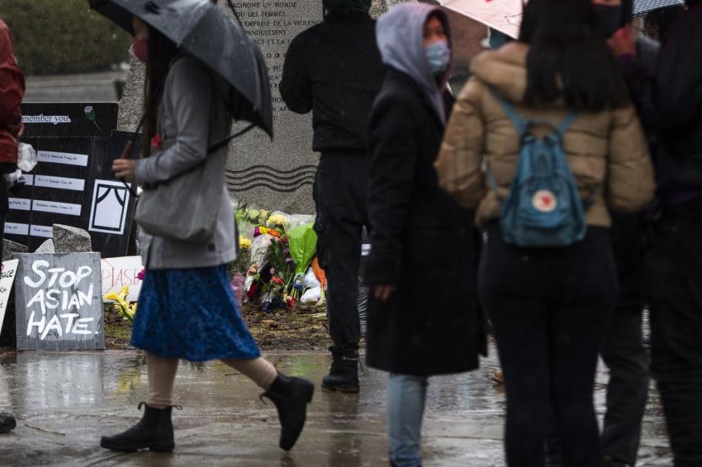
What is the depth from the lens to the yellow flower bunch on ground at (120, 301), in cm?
1632.8
